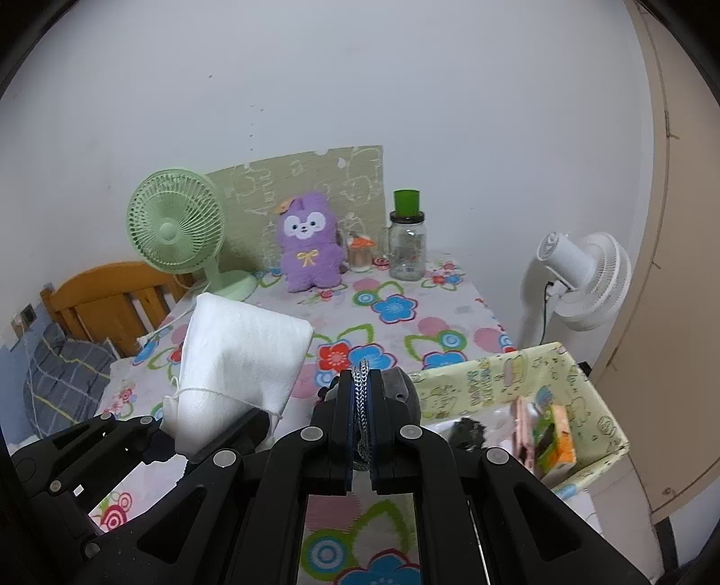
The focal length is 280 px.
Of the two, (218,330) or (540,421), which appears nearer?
(218,330)

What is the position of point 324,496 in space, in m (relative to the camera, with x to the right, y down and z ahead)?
(-0.034, 0.192, 0.235)

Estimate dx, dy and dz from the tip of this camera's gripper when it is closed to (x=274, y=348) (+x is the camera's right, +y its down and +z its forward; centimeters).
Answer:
(-4.2, -1.7, 0.3)

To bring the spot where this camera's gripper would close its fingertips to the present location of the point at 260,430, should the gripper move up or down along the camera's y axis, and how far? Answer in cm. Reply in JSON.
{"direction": "down", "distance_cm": 2.3}

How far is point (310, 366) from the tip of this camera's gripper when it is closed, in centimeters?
28.2

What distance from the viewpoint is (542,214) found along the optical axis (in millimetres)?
637

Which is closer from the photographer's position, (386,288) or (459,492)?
(459,492)

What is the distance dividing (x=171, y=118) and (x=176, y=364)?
59.2 centimetres

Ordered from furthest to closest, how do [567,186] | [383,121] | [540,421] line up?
[567,186]
[383,121]
[540,421]

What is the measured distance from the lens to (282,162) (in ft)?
1.84

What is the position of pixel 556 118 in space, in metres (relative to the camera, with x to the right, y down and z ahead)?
(0.545, -0.519, 0.472)

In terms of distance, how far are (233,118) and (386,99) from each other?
354 mm

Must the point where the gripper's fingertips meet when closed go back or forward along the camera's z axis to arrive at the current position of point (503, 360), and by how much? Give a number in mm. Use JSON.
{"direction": "forward", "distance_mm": 114}

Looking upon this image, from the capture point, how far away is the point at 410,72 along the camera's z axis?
0.45 meters

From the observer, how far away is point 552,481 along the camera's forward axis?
18.4 cm

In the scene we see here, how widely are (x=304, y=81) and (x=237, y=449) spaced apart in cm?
66.8

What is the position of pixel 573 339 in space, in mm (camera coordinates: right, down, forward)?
(930, 135, 928)

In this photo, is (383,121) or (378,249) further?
(378,249)

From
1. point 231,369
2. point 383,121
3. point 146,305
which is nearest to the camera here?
point 231,369

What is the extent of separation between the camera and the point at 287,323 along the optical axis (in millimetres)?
141

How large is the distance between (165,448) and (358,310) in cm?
42.6

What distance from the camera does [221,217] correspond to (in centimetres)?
44.2

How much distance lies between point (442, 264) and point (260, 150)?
0.51m

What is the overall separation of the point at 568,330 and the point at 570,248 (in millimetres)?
557

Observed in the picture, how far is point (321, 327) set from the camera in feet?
1.55

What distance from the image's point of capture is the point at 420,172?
1.926 ft

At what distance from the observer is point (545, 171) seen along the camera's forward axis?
56.6cm
